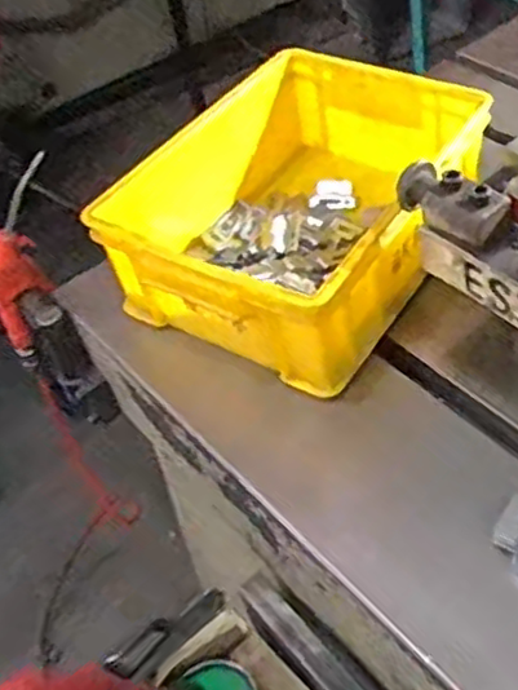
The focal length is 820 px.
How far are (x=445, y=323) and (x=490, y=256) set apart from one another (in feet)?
0.49

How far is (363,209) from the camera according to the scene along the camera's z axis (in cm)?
89.4

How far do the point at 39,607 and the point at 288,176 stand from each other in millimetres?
1267

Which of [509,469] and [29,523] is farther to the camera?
[29,523]

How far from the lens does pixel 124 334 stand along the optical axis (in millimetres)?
889

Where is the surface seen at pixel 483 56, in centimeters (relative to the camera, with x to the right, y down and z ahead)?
(32.7, -42.1, 113.6)

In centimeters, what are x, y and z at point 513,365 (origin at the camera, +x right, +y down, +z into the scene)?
(22.8, 1.8, 72.1)

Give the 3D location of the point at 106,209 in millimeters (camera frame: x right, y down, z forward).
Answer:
(-136, -125, 768)

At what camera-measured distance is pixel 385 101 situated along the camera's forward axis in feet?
2.79

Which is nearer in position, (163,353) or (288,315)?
(288,315)

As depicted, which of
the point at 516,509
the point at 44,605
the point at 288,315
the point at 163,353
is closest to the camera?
the point at 516,509

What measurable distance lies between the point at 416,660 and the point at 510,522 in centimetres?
11.5

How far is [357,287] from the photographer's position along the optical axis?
0.67m

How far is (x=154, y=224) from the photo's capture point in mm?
797

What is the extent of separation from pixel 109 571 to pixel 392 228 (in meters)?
1.35

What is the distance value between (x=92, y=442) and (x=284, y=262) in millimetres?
1235

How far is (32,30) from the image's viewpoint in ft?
8.02

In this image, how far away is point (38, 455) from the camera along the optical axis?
6.501 ft

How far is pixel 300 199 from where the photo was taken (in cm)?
92.3

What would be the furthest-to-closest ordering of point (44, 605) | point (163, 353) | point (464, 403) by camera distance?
point (44, 605)
point (163, 353)
point (464, 403)

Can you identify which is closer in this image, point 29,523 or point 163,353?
point 163,353

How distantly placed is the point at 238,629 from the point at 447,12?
4.534 ft

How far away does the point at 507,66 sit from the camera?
1117mm
